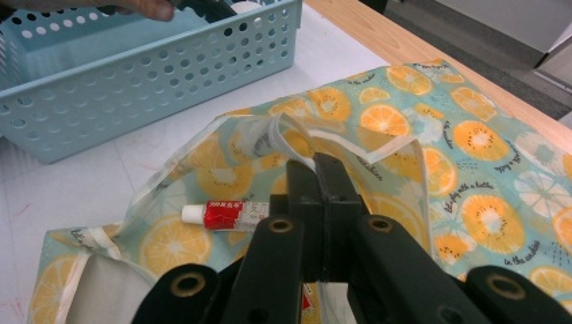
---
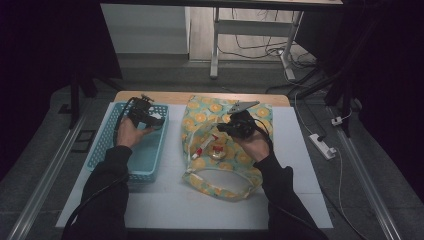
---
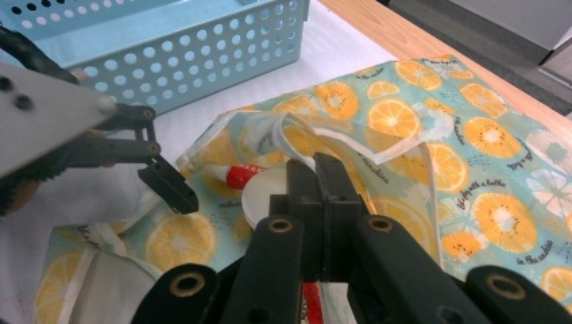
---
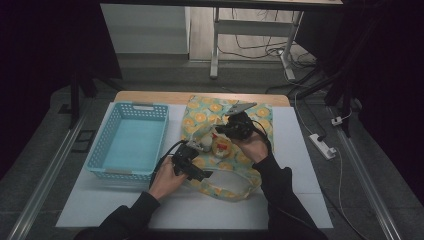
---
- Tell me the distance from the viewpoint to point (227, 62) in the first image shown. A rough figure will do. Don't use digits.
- Twenty-eight centimetres
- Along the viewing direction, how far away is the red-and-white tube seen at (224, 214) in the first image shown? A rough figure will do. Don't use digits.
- Twenty centimetres
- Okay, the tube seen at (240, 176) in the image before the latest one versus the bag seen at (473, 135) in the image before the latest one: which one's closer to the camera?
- The tube
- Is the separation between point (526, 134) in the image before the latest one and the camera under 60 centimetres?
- Yes
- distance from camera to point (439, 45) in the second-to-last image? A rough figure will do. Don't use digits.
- Thirty-nine centimetres
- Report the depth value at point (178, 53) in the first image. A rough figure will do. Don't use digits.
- Twenty-four centimetres
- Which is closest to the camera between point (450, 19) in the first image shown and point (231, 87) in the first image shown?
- Point (231, 87) in the first image shown
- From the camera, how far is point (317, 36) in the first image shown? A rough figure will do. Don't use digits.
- Thirty-seven centimetres
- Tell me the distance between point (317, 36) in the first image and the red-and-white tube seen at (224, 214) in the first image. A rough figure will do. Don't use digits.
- Twenty-seven centimetres
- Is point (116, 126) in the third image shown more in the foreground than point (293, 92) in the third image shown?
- Yes
